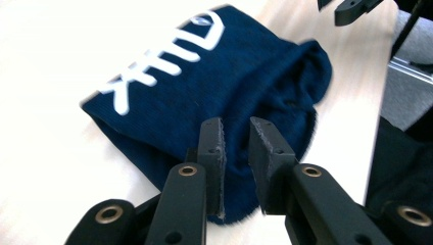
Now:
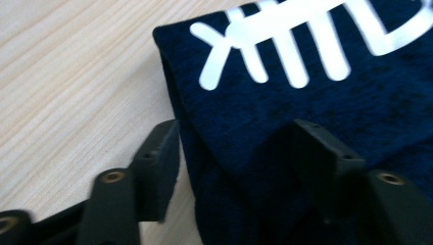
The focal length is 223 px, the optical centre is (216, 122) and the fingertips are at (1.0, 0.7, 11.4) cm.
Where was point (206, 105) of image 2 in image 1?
[129, 121]
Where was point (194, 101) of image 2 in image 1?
[122, 124]
